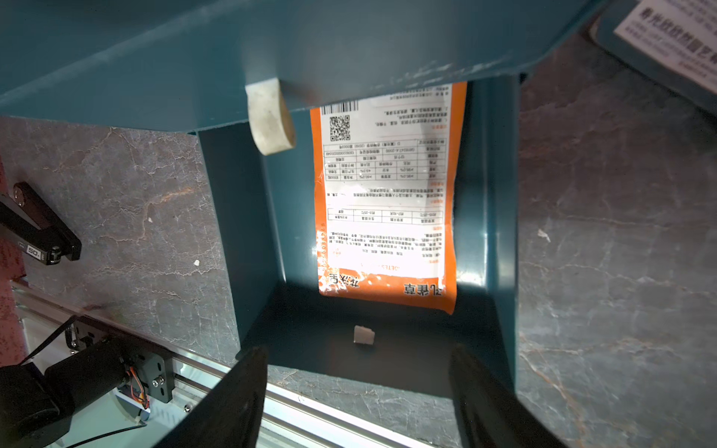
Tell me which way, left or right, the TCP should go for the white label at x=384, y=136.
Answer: Right
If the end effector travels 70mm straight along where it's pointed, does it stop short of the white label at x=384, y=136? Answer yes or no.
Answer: Yes
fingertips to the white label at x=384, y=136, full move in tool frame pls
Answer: 21mm right, then 56mm up, then 132mm forward
